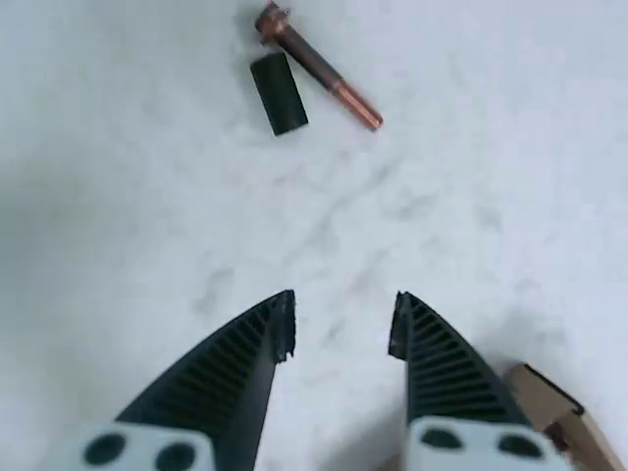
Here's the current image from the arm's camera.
What's the depth to the spot at <291, 377>? (in mm) Number only.

242

In the actual world, the spot at <291, 377> is how far from the bolt at <320, 67>? (in mm) Number only.

161

Looking at this photo, is the bolt at <320, 67> or the spot at <425, 262> farther from where the picture was taken?

spot at <425, 262>

How far from the spot at <69, 136> is the spot at <425, 262>? (in mm) Number only.

189

What's the camera depth reading for the spot at <69, 136>? (in mm) Number only.

210

Camera distance of the spot at <324, 254>? (in mm) Number only.

234

